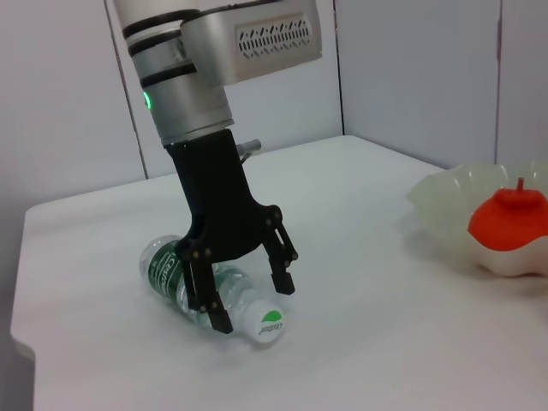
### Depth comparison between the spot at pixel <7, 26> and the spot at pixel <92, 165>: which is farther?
As for the spot at pixel <7, 26> and the spot at pixel <92, 165>, the farther away is the spot at pixel <92, 165>.

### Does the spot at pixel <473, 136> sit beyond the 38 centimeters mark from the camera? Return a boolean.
true

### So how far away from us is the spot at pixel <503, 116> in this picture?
From where the picture was taken, the spot at pixel <503, 116> is about 67 centimeters away.

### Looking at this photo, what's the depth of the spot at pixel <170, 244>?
The z-distance from the camera to the spot at pixel <170, 244> is 50 centimeters.

